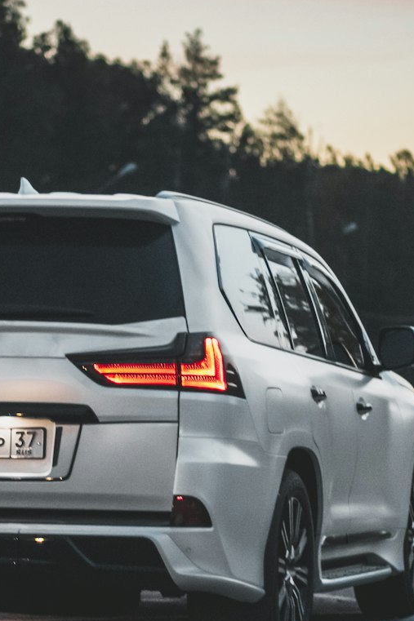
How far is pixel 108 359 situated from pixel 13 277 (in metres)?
0.58

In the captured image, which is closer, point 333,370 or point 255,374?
point 255,374

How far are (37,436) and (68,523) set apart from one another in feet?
1.10

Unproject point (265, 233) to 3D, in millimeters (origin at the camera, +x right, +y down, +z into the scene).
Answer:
(261, -342, 8591)

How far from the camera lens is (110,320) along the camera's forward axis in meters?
7.13

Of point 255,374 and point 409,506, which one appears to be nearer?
point 255,374

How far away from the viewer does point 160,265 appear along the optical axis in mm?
7279

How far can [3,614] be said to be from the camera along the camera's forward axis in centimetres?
1008

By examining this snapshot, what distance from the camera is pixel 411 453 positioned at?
10.0 meters

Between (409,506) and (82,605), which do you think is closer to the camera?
(82,605)

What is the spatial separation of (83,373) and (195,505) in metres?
0.63

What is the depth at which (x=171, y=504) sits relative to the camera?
6935mm

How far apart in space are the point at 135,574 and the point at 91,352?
82cm

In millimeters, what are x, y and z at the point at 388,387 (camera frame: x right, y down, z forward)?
(920, 390, 9805)

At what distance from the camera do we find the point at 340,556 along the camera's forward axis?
8688 millimetres

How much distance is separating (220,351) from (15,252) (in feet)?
2.94

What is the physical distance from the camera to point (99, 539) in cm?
687

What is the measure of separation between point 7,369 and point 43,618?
9.55ft

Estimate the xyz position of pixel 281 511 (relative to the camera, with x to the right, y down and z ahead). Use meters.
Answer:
(0.29, 0.79, 7.55)

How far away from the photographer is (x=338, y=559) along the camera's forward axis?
341 inches

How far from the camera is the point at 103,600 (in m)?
7.36
